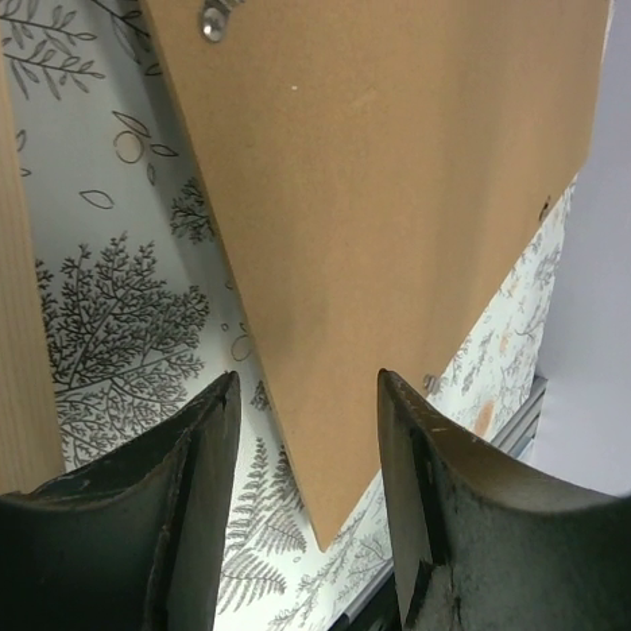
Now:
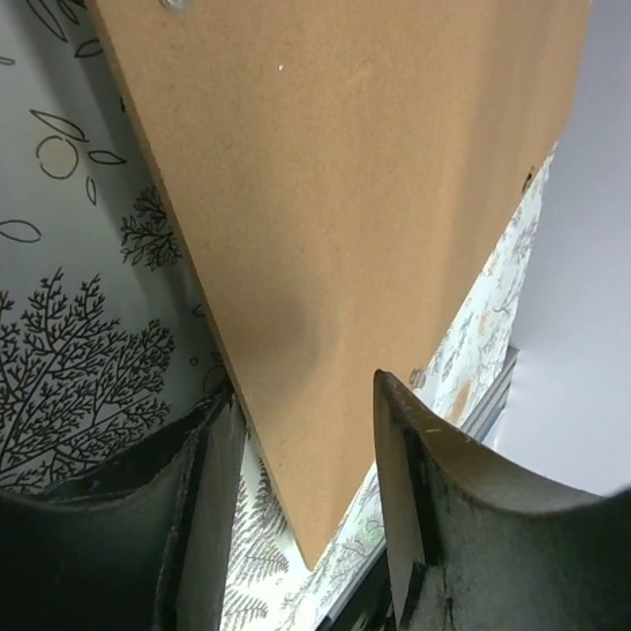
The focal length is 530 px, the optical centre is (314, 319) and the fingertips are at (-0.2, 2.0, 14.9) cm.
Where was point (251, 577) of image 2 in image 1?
[270, 547]
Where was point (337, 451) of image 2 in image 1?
[347, 434]
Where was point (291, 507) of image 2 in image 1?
[304, 480]
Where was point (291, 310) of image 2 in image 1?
[303, 293]
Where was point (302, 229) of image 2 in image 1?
[313, 221]
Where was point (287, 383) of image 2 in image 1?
[299, 358]
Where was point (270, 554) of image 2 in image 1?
[288, 529]
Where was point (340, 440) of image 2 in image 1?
[350, 424]
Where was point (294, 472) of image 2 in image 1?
[306, 444]
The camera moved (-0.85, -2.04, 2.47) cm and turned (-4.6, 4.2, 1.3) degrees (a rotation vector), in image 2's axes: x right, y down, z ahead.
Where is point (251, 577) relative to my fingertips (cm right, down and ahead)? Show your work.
Same point in image 1: (270, 547)
Lens distortion: small
Without the rotation = (270, 547) rotated by (4.6, -4.2, -1.3) degrees = (237, 501)
Parallax in y = 501 - 577 = -76 px
Pixels from centre = 501 - 319 = 182 px
Depth = (focal length * move down - pixels from centre * move ahead) / parallax = (530 * (-2.04) - 182 * 2.47) / (-76) = (-1081.2 - 449.54) / (-76) = -1530.74 / (-76) = 20.1 cm
Right of the camera = (x - centre x) * depth / focal length = (251 - 314) * 20.1 / 530 = -2.4 cm
Down from the camera = (y - centre y) * depth / focal length = (577 - 319) * 20.1 / 530 = 9.8 cm
Offset = (right, down, depth) - fingertips = (-2.4, 9.8, 20.1) - (-0.2, 2.0, 14.9) = (-2.2, 7.8, 5.2) cm
If I closed now, would that point be between the fingertips? no
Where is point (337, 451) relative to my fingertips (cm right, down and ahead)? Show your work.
Same point in image 1: (347, 434)
Lens distortion: small
Without the rotation = (347, 434) rotated by (4.6, -4.2, -1.3) degrees = (310, 390)
Parallax in y = 390 - 451 = -61 px
Pixels from centre = 390 - 319 = 71 px
Depth = (focal length * move down - pixels from centre * move ahead) / parallax = (530 * (-2.04) - 71 * 2.47) / (-61) = (-1081.2 - 175.37) / (-61) = -1256.57 / (-61) = 20.6 cm
Right of the camera = (x - centre x) * depth / focal length = (337 - 314) * 20.6 / 530 = 0.9 cm
Down from the camera = (y - centre y) * depth / focal length = (451 - 319) * 20.6 / 530 = 5.1 cm
Offset = (right, down, depth) - fingertips = (0.9, 5.1, 20.6) - (-0.2, 2.0, 14.9) = (1.1, 3.1, 5.7) cm
If I closed now, would that point be between the fingertips? no
